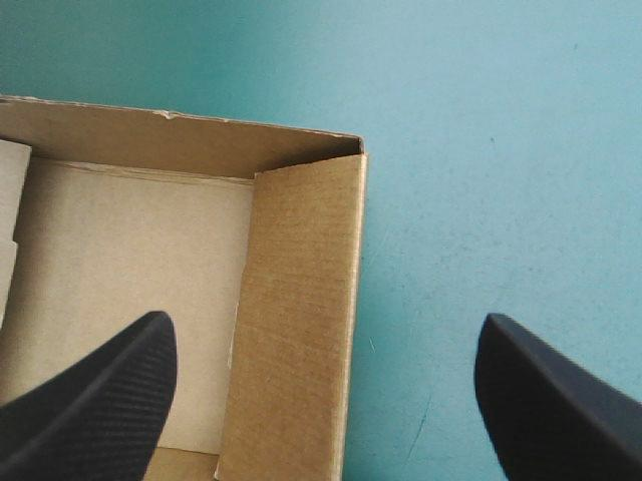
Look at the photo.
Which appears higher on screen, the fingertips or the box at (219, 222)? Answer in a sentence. The box at (219, 222) is higher in the shot.
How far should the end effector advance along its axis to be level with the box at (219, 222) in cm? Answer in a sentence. That'd be 21.1 centimetres.
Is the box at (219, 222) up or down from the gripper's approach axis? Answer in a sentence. Move the gripper down.
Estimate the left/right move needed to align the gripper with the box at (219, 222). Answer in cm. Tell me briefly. Something like 7.1 centimetres to the left.
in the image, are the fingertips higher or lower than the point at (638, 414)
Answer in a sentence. In the image, the fingertips appear higher than the point at (638, 414).
